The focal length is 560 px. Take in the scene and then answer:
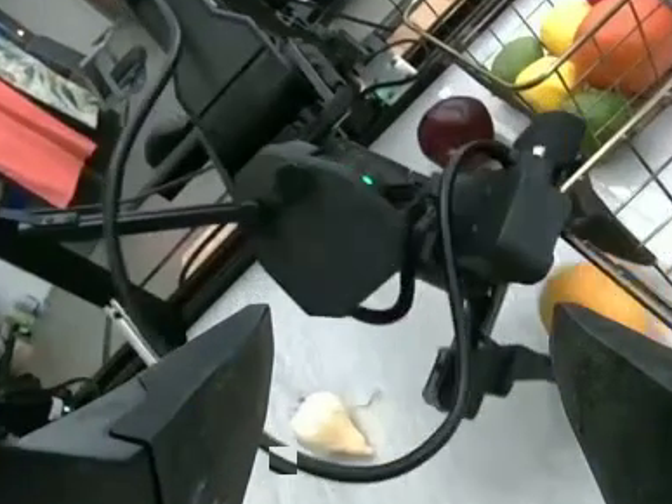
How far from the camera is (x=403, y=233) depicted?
0.237 meters

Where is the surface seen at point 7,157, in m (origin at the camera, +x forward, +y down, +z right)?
(3.481, -0.579, -1.999)

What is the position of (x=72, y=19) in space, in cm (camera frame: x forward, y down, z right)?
(381.2, -157.0, -178.4)

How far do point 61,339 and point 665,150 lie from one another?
12.217ft

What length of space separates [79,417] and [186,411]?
1.2 cm

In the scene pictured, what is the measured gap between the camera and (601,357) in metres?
0.086

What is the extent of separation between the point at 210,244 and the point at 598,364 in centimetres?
73.7

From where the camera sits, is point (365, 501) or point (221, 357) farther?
point (365, 501)

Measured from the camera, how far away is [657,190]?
14.87 inches

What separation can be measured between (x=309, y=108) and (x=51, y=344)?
384.4 centimetres

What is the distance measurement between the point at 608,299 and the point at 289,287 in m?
0.190

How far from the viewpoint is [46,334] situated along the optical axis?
379.4cm

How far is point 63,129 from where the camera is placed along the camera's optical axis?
374.4 cm

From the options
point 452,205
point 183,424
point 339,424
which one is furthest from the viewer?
point 339,424

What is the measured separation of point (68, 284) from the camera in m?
0.658

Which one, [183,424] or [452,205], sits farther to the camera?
[452,205]

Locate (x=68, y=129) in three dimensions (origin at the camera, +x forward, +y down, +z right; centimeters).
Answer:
(377.0, -81.4, -177.0)

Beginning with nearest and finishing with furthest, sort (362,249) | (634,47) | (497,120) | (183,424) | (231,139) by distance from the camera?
(183,424)
(362,249)
(231,139)
(634,47)
(497,120)

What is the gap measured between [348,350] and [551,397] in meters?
0.204

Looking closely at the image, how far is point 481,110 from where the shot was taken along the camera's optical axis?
48.8 cm

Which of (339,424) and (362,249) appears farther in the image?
(339,424)

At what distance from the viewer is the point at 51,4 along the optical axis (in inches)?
147.71

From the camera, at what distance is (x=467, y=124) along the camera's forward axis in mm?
480
